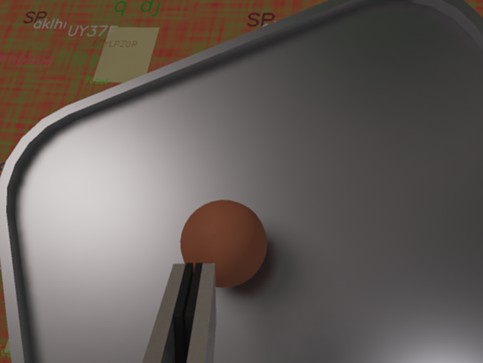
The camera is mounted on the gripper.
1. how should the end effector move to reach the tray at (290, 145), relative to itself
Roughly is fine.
right 4 cm, up 3 cm, forward 12 cm
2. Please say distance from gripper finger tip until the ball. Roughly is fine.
roughly 6 cm
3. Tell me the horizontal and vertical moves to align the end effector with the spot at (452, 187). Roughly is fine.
right 13 cm, up 1 cm
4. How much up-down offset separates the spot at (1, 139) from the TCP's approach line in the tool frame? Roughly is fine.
up 2 cm
